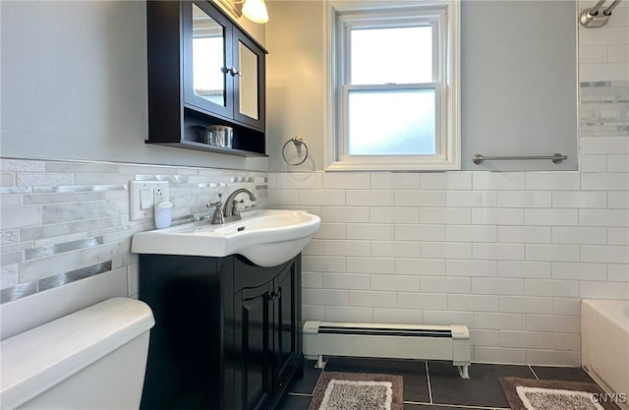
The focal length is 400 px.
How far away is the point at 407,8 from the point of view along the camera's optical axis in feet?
7.61

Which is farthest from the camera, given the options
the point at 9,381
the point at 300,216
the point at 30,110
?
the point at 300,216

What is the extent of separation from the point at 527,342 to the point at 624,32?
1.77 metres

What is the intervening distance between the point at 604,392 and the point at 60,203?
243cm

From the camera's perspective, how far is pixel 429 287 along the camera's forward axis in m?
2.33

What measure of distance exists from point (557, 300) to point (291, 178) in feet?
5.50

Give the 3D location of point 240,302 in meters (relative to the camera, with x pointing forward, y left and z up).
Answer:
(1.35, 0.25, -0.33)

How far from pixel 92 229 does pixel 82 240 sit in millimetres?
48

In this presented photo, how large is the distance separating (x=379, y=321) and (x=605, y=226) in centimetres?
135

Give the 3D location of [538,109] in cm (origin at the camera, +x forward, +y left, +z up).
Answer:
(220, -124, 53)

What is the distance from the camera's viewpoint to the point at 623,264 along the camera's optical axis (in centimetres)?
216

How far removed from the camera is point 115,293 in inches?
47.6

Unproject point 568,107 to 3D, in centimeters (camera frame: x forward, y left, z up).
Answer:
(218, -140, 54)

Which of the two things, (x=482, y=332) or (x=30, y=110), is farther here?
(x=482, y=332)

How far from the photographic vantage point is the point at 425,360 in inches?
88.8

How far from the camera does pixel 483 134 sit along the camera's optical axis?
2248mm

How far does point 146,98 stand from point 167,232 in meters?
0.47

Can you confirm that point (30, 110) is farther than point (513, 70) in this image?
No

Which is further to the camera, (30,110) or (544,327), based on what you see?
(544,327)

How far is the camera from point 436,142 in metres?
2.36

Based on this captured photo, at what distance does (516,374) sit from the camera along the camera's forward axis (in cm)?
215

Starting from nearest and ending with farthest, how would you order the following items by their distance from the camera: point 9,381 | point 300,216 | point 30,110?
1. point 9,381
2. point 30,110
3. point 300,216

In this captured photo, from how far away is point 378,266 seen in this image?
237 cm
